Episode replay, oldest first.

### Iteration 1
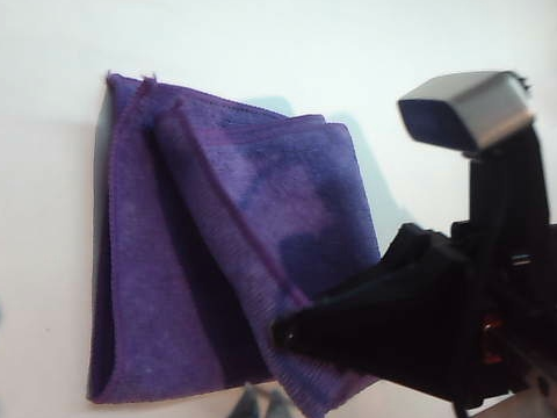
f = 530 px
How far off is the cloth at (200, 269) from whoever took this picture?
Roughly 261 mm.
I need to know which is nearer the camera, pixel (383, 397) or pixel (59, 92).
Pixel (59, 92) sits closer.
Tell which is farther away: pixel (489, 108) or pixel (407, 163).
I think pixel (407, 163).
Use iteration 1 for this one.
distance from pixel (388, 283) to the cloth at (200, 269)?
About 92 mm, straight-line.

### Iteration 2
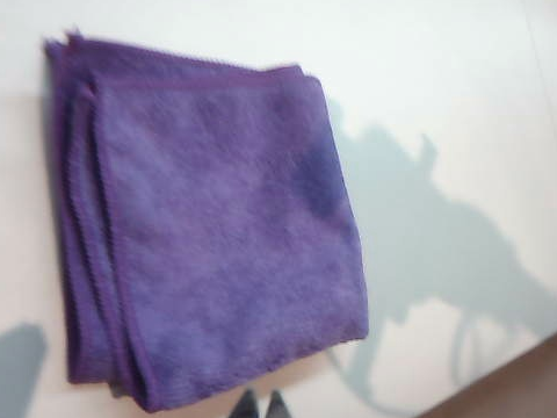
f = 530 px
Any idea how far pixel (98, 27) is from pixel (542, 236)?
It's about 401 mm.
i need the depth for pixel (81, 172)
I'd estimate 224 mm.
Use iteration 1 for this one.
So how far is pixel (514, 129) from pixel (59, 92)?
I get 189 mm.
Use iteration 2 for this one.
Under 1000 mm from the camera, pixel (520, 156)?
yes
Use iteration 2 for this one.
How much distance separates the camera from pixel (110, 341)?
Pixel (110, 341) sits about 219 mm away.
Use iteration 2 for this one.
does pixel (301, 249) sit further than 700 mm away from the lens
no
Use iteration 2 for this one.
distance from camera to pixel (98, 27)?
Approximately 253 mm.
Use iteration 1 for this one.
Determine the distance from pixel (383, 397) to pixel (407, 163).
Looks like 176 mm.
